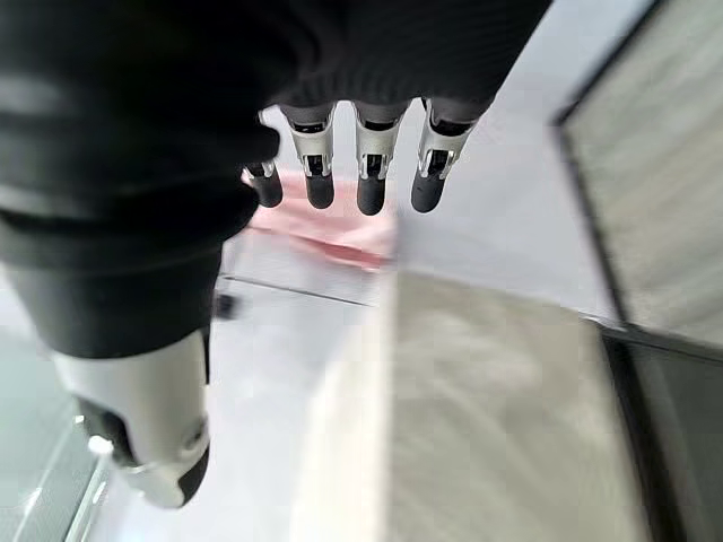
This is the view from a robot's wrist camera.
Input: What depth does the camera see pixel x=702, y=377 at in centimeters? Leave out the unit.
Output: 29.3
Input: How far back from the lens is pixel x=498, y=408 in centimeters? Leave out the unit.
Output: 25.0
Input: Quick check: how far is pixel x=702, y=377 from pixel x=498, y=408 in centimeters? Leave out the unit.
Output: 19.2
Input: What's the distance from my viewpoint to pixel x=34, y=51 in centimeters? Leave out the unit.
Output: 4.0
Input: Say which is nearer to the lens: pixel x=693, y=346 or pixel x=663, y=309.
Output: pixel x=693, y=346
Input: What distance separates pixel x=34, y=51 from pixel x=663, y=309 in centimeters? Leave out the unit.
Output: 110.0
